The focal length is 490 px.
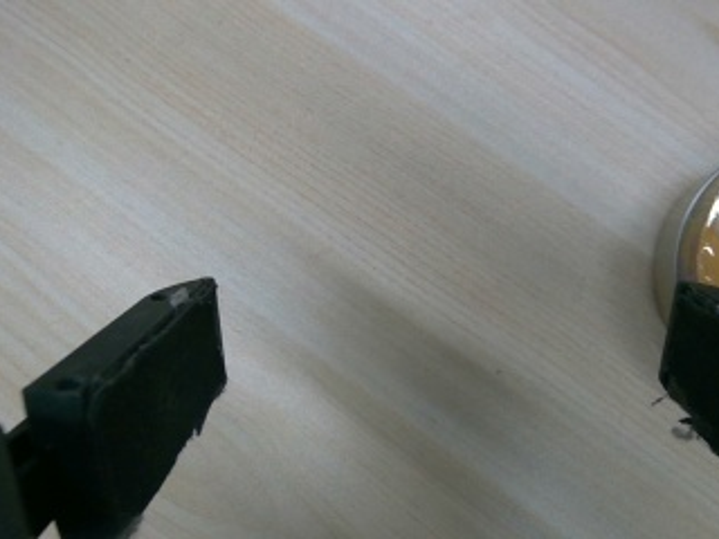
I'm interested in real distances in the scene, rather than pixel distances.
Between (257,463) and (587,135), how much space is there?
14.0cm

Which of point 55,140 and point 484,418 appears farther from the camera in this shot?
point 55,140

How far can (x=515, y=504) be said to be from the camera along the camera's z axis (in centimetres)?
13.8

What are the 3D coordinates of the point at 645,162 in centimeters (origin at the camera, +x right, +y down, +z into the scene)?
(8.7, -3.2, 14.1)

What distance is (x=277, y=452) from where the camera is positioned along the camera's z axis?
0.15 m

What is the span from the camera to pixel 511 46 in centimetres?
14.8

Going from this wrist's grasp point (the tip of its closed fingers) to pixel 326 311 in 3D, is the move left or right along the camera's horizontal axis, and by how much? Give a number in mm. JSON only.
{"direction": "left", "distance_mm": 28}

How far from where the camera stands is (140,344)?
0.234ft

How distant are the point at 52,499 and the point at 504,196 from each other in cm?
12.6

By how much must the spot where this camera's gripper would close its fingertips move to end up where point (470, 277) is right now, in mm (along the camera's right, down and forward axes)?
(15, -4, 33)

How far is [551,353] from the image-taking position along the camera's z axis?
14.0 centimetres

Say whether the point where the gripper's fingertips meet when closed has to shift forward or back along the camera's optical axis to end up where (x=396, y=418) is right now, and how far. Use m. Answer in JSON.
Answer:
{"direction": "forward", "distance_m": 0.033}

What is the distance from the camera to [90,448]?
61 millimetres

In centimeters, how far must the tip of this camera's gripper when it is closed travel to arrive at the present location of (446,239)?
3.9

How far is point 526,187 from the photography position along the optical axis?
14.4 centimetres

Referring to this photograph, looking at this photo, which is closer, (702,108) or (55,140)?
(702,108)

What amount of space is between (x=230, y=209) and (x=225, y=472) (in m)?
0.08

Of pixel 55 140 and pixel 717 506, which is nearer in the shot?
pixel 717 506

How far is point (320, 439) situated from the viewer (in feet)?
0.48

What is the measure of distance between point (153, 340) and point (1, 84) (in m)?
0.14

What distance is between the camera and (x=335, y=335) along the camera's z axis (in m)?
0.15

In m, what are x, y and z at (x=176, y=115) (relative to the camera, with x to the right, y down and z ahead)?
(-0.057, -0.048, 0.158)

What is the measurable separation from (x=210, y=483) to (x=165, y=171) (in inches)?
3.78

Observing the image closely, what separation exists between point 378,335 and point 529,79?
91 mm

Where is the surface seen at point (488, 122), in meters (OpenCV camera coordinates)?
(0.040, -0.045, 0.147)
